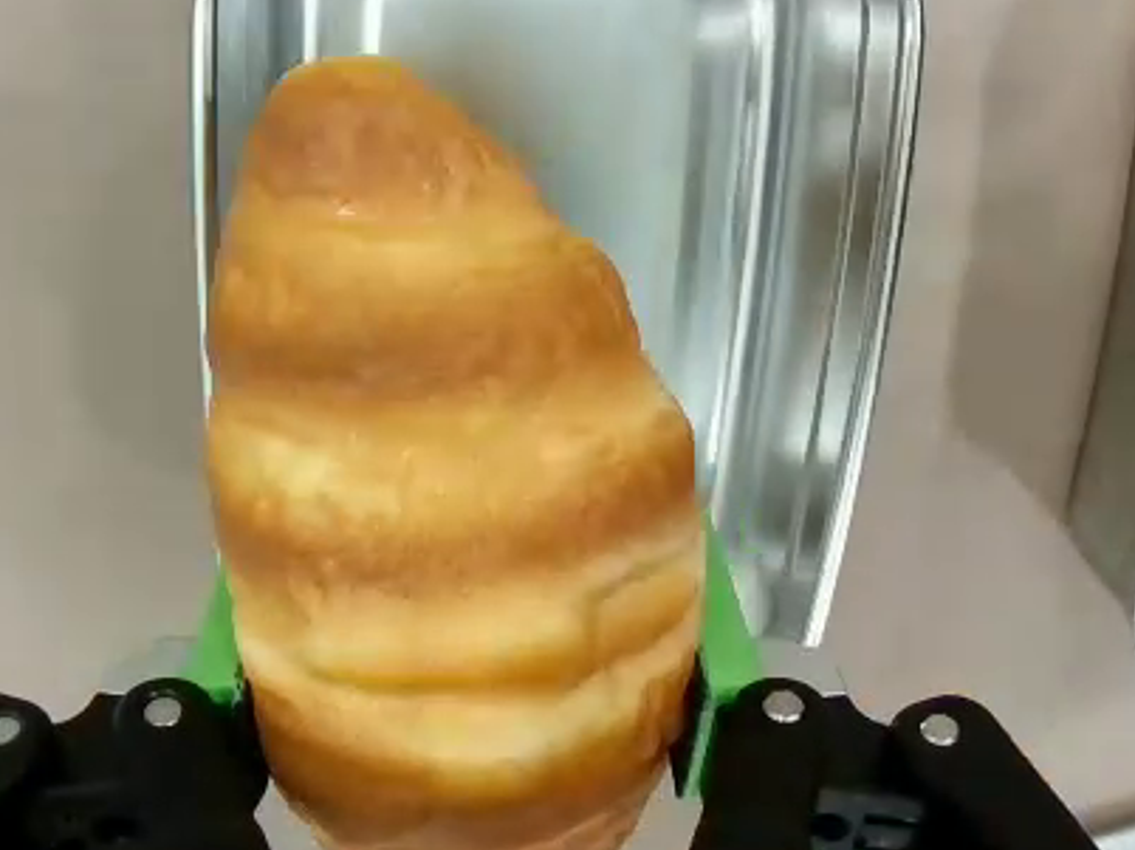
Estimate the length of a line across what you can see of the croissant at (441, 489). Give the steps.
Physical size ≈ 4.9 cm
Endpoints: (216, 518), (692, 458)
Size in pixels = √((692 − 216)² + (518 − 458)²) = 480 px
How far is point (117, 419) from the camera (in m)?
0.244
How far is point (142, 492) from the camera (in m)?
0.250
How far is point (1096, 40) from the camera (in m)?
0.224
